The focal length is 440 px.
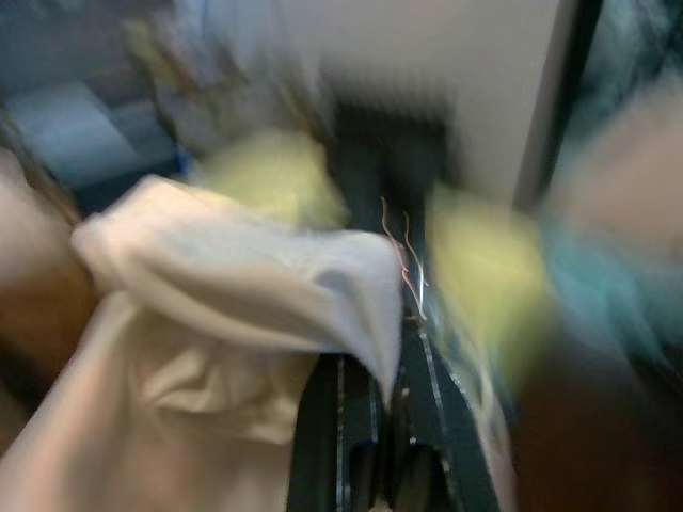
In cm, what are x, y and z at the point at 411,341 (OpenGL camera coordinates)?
(1.2, -1.5, -7.8)

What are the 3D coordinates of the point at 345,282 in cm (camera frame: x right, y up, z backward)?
(0.0, -0.5, -7.9)

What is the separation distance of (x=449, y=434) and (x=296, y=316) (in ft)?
0.104

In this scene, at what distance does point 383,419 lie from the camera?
7.1 cm

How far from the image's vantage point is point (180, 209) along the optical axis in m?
0.114

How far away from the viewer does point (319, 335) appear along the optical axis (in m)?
0.077

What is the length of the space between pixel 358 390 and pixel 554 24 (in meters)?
1.111

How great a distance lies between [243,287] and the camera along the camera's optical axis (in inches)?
3.18

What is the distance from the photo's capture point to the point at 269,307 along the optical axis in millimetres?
78

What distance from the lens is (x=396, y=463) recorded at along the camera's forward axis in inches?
2.67

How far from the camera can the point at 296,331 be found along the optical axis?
78 mm

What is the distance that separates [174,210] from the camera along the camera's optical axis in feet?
0.372

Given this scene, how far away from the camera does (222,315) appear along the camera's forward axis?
0.085 meters

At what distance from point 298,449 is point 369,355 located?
0.019 meters

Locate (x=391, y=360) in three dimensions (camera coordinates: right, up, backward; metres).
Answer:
(0.008, -0.018, -0.077)

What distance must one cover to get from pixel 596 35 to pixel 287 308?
1138mm

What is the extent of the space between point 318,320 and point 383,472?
1.06 inches
